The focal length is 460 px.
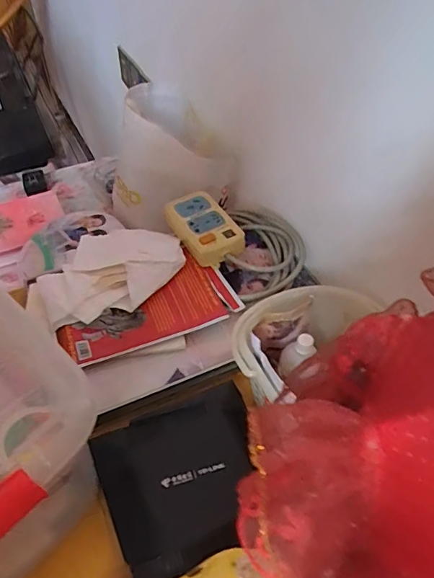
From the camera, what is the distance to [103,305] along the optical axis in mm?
603

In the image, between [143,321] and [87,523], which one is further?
[143,321]

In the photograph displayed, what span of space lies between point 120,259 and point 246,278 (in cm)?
18.1

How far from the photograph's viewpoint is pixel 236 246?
2.127ft

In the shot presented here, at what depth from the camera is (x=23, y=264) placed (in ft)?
2.968

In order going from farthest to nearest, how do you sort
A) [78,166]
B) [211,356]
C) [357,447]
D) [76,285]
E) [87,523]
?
[78,166]
[76,285]
[211,356]
[87,523]
[357,447]

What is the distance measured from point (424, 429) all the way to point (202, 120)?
936mm

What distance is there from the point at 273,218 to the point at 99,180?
55.2 centimetres

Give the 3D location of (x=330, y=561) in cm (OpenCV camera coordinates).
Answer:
(4.8, 11.5, 19.6)

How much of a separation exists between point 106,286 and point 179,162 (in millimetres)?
322

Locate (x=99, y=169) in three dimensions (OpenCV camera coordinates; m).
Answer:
(-0.278, -0.283, 1.095)

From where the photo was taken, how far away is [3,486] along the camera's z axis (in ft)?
0.993

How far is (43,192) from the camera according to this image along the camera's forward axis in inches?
42.27

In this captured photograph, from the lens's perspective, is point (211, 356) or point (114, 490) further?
point (211, 356)

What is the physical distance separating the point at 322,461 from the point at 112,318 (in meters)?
0.437

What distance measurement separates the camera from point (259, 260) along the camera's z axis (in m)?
0.694

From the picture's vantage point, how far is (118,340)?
57.8 centimetres

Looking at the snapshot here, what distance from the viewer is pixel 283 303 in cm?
52.0

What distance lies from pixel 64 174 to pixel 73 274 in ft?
2.017

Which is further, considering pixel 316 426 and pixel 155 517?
pixel 155 517

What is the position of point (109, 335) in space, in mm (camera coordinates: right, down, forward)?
(-135, 58, 581)

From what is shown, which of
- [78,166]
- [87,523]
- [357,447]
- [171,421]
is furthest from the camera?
[78,166]

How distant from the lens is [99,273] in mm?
633
